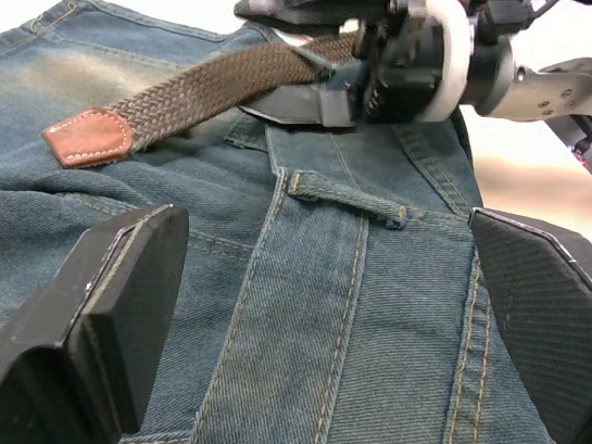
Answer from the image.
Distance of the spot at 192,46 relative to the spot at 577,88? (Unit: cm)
Somewhere around 31.6 cm.
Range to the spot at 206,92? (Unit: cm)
I'd say 26.3 cm.
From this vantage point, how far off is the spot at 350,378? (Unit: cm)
Roughly 15.8 cm from the viewpoint.
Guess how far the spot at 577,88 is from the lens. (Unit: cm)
About 25.6 cm from the camera.
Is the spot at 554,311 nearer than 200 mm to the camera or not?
Yes
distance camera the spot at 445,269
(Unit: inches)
I'd estimate 7.8 in.
